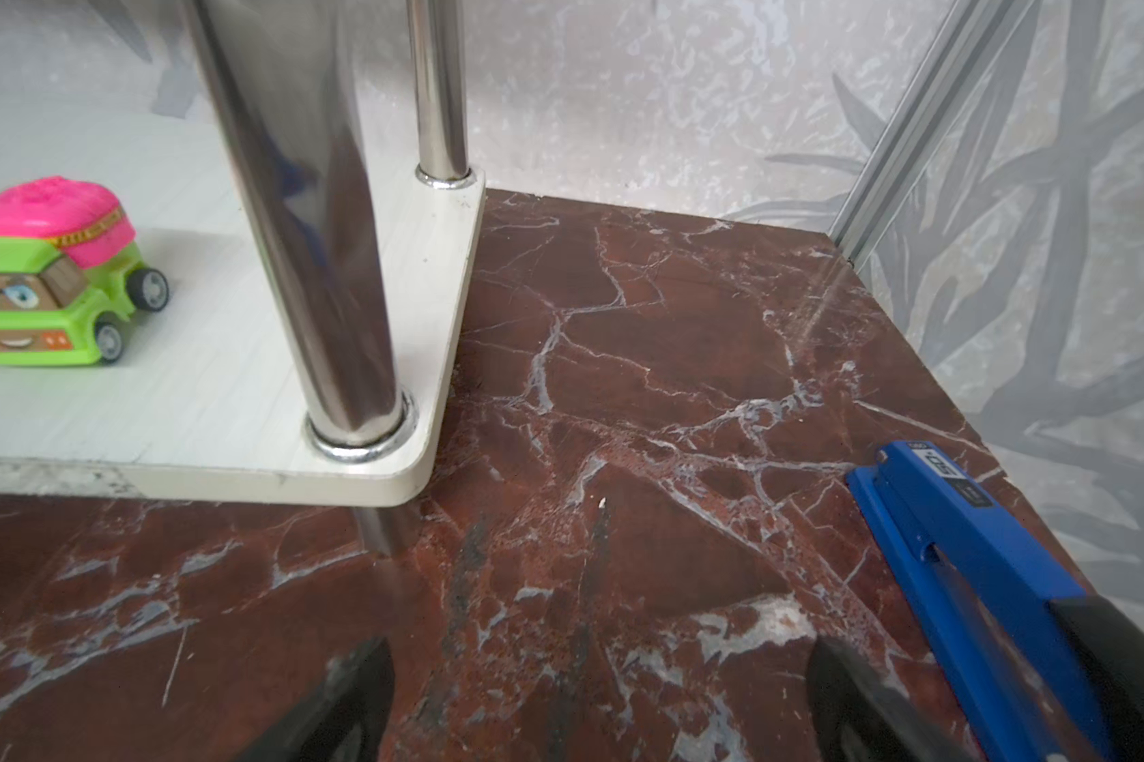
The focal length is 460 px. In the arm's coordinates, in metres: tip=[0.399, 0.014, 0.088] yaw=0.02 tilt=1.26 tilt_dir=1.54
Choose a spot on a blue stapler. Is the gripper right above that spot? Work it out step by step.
Blue stapler: at (983, 571)
Where the gripper would land: (552, 746)
Error right in the image ≈ 0.161 m
Error up in the image ≈ 0.048 m
Image right, in the arm's axes = (cos(yaw), sin(yaw)) = (cos(0.02), sin(0.02)) = (1.000, 0.020)
Image up, in the arm's axes = (-sin(yaw), cos(yaw)) = (-0.020, 1.000)
Move = error right × image right + error up × image up = 0.161 × (1.000, 0.020) + 0.048 × (-0.020, 1.000) = (0.160, 0.051) m
New position = tip + move = (0.399, 0.014) + (0.160, 0.051) = (0.559, 0.065) m
Length of the move = √(0.160² + 0.051²) = 0.168 m
Lined up (within 0.02 m)? 0.168 ≥ 0.02, so no
